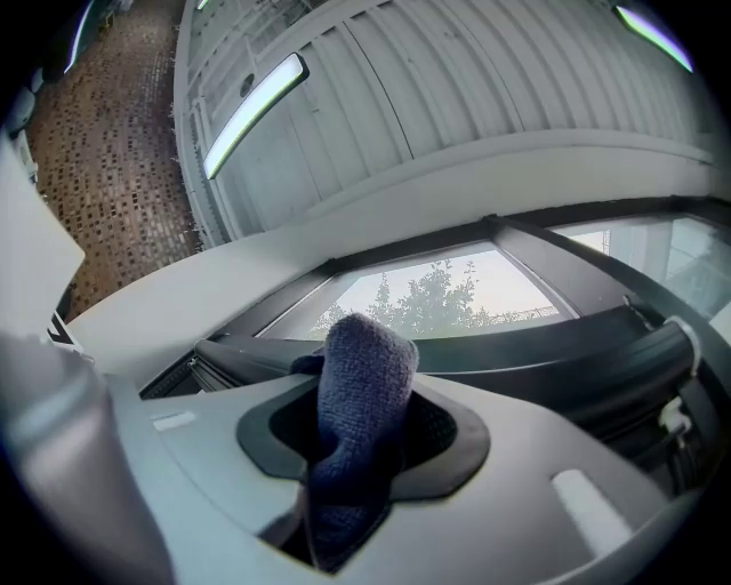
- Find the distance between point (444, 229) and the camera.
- Estimated at 81.6 cm.
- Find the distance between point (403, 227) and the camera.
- Estimated at 89.1 cm.
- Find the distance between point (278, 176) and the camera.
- Estimated at 126.7 cm.
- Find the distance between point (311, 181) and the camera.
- Estimated at 119.9 cm.
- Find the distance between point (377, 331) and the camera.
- Estimated at 7.2 cm.
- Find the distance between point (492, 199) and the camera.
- Estimated at 66.4 cm.
